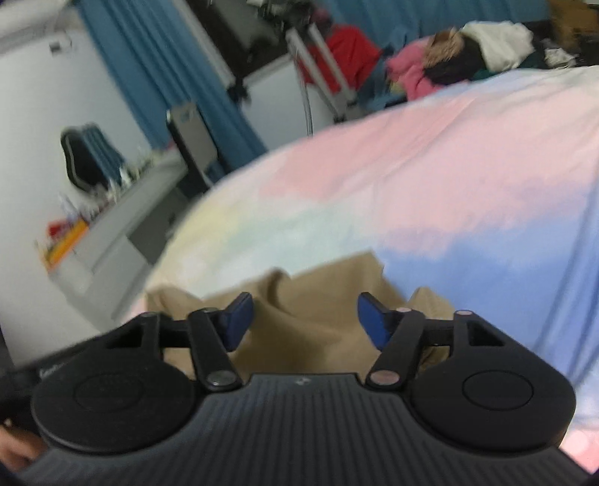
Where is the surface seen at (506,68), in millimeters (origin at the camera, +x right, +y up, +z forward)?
(697, 569, 642)

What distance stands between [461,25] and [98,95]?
2.164m

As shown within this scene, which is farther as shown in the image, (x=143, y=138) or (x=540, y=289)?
(x=143, y=138)

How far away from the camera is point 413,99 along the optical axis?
0.952 m

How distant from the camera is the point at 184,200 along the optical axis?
71.57 inches

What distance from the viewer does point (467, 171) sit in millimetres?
252

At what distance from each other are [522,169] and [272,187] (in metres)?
0.371

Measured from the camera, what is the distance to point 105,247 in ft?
3.134

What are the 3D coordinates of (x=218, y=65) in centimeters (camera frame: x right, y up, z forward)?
(-51.5, 100.2, 140.0)

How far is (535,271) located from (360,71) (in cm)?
108.3

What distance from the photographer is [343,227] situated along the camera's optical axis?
30.0cm

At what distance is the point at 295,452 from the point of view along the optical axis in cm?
4.0

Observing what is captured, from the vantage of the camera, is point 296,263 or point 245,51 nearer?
point 296,263

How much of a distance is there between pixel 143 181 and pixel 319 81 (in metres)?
0.946

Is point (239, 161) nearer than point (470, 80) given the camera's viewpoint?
No

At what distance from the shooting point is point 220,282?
0.335 meters

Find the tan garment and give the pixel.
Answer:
(310, 299)

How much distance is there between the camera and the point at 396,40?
103.3 centimetres
